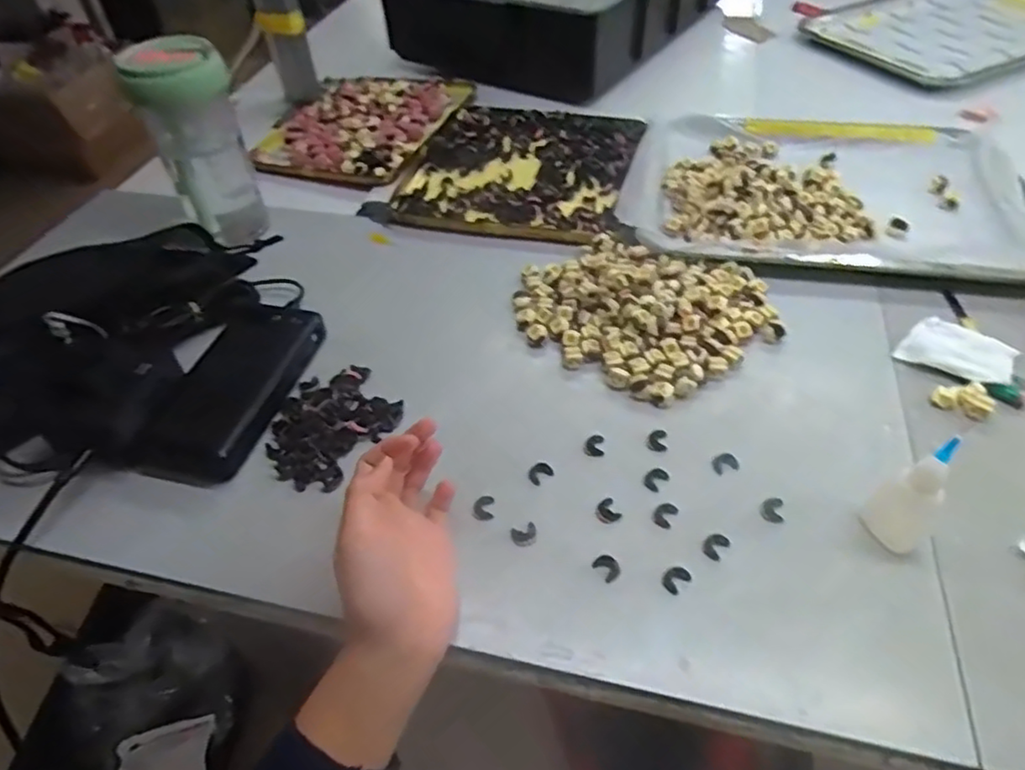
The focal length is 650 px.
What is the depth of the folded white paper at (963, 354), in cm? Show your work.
Edges: (900, 341), (1013, 373)
Physical span ≈ 8.9 cm
Span in the image = sqrt((1013 - 900)^2 + (373 - 341)^2) = 117 px
Depth = focal length * physical span / span in the image = 650 * 8.9 / 117 = 49.4 cm
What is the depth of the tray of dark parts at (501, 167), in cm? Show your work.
Edges: (391, 218), (645, 123)
Physical span ≈ 29.3 cm
Span in the image = sqrt((645 - 391)^2 + (218 - 123)^2) = 271 px
Depth = focal length * physical span / span in the image = 650 * 29.3 / 271 = 70.3 cm
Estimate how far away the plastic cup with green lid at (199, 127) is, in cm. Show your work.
Edges: (151, 39), (256, 239)
Physical span ≈ 21.4 cm
Span in the image = sqrt((256 - 151)^2 + (239 - 39)^2) = 226 px
Depth = focal length * physical span / span in the image = 650 * 21.4 / 226 = 61.5 cm
